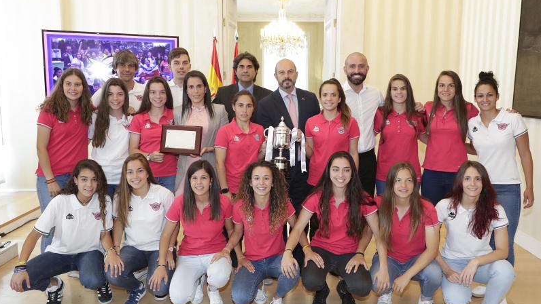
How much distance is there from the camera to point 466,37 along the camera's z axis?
543 cm

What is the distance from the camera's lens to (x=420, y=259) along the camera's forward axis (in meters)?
2.60

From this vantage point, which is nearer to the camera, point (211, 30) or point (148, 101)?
point (148, 101)

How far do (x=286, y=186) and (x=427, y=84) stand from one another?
3662mm

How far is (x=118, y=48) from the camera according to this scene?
16.9ft

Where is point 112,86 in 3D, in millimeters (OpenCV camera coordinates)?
(-1161, -482, 3114)

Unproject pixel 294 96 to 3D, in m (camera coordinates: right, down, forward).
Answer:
(0.19, -0.45, 3.39)

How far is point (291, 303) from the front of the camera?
2886 mm

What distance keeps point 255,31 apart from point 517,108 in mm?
8166

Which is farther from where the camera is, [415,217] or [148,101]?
[148,101]

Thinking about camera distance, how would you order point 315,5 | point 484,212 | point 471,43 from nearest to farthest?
point 484,212
point 471,43
point 315,5

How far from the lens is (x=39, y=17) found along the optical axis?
551cm

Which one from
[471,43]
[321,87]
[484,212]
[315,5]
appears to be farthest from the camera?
[315,5]

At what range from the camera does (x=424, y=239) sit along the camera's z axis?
2.76m

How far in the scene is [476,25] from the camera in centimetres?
512

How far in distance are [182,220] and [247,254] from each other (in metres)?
0.49

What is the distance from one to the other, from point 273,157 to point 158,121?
0.94 metres

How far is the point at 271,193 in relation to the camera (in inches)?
110

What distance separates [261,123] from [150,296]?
151 centimetres

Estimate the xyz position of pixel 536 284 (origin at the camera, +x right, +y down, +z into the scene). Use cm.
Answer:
(202, 101, 320)

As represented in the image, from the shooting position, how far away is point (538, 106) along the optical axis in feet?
12.3

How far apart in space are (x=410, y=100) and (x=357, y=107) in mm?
425

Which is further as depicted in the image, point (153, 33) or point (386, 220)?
point (153, 33)
